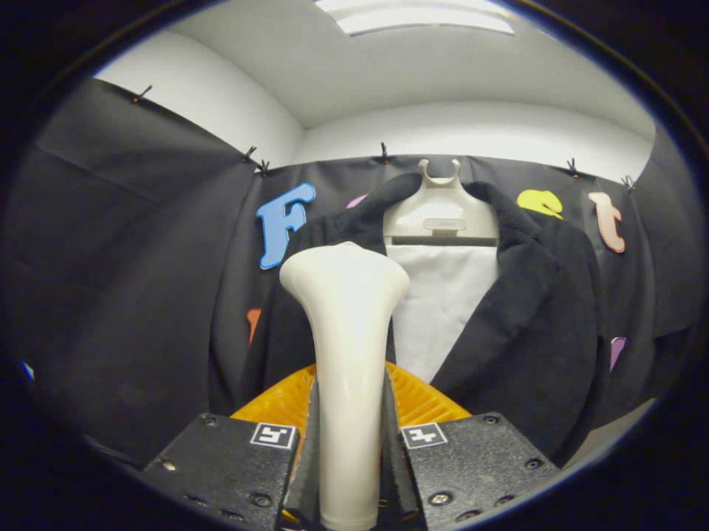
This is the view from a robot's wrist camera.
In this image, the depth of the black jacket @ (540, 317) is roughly 15.2 centimeters.
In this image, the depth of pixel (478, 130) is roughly 103.1 centimeters.
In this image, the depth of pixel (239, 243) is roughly 85.9 centimeters.
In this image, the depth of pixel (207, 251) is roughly 74.0 centimeters.
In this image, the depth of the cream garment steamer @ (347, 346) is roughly 11.4 centimeters.
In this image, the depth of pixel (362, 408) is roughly 9.2 centimeters.
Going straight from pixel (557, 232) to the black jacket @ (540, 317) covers 12.6 centimeters.
